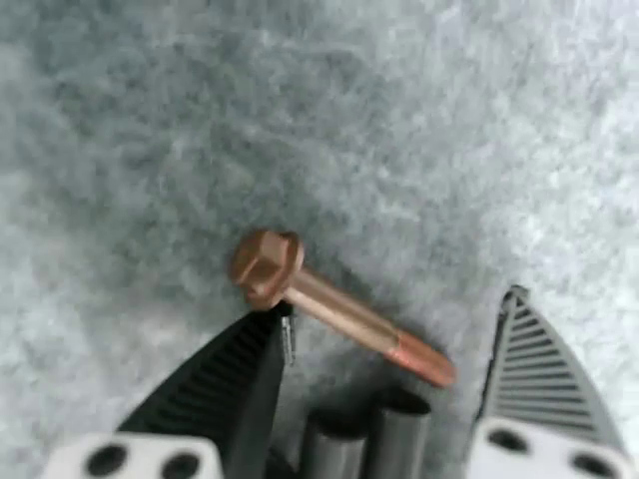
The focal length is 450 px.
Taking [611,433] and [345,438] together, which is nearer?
[611,433]

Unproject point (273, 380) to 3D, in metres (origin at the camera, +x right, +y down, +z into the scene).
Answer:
(-0.011, 0.034, 0.108)

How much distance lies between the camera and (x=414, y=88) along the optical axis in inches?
4.47

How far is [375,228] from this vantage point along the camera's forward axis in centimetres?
11.9

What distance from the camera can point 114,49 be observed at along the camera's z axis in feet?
0.306

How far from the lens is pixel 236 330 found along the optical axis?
0.110 metres

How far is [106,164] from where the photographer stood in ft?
0.321

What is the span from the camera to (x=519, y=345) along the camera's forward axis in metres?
0.102

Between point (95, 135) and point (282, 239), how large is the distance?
0.047 meters

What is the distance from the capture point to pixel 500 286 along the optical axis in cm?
13.6

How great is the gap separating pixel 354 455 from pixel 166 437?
6.5 cm

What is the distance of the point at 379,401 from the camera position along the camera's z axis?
131mm

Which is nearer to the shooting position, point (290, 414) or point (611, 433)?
point (611, 433)

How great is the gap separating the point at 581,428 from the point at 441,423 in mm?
69

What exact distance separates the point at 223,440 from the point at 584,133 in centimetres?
12.6

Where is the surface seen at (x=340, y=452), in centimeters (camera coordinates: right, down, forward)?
(0.6, 5.8, 12.3)

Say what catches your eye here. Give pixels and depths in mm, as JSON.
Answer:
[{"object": "copper-coloured hex-head metal bolt", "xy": [338, 313], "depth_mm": 118}]

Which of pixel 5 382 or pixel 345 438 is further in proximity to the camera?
pixel 345 438
